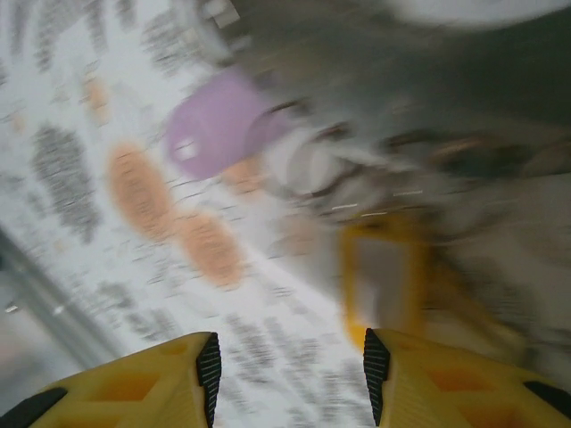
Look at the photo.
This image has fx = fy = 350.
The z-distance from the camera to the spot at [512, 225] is 73 millimeters.
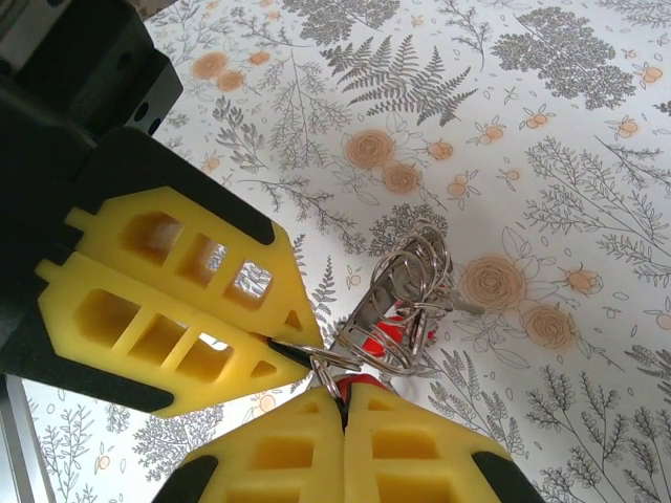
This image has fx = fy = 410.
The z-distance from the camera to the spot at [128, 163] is 77 millimeters.
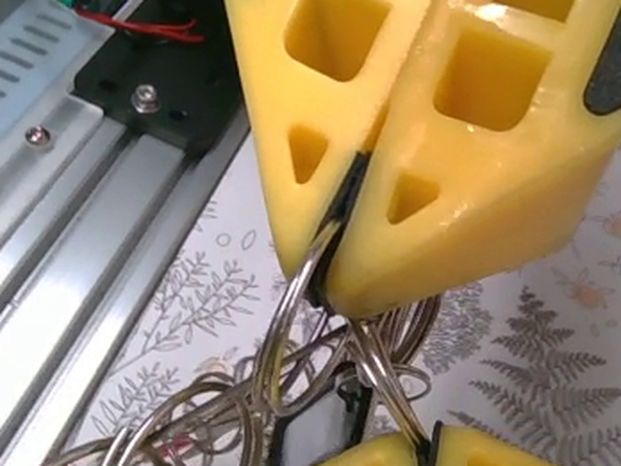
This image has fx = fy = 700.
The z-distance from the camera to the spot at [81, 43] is 366 millimeters.
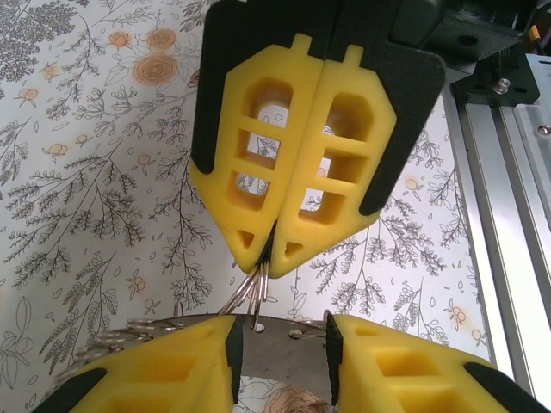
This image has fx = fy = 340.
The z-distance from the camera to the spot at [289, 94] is 77 millimeters.
